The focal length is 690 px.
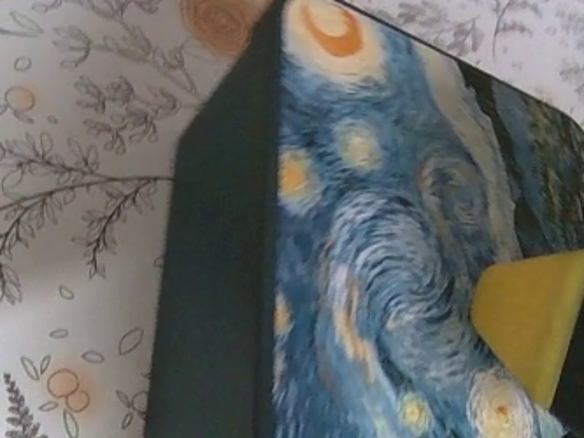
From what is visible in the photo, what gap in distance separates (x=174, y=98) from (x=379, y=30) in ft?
0.277

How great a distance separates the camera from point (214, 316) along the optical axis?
16.8cm

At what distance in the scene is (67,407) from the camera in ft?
0.612

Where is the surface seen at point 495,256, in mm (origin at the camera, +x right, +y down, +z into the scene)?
(56, 11, 191)

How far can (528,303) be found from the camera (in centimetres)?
15.3

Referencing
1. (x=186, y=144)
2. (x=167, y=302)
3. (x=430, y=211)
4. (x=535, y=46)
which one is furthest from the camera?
(x=535, y=46)

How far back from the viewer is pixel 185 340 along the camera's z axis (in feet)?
0.604

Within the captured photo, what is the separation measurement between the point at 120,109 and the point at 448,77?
0.110 m

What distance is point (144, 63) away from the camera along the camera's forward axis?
25.6cm

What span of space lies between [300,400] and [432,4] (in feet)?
0.940

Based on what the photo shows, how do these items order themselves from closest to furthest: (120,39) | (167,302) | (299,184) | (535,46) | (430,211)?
(299,184) → (430,211) → (167,302) → (120,39) → (535,46)

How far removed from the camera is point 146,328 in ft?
0.689

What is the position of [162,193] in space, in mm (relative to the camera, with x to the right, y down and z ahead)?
(-45, -8, 235)

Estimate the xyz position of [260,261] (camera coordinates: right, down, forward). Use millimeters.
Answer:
(-7, 10, 151)

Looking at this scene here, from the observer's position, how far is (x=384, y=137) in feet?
0.617

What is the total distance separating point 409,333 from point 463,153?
6.5 centimetres

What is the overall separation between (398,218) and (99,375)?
9.8 centimetres

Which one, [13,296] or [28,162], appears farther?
[28,162]

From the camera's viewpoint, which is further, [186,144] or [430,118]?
[186,144]

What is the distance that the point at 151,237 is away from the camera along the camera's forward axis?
0.225 meters

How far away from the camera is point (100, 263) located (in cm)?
21.1

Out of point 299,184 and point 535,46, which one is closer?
point 299,184

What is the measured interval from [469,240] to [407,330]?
0.039 m
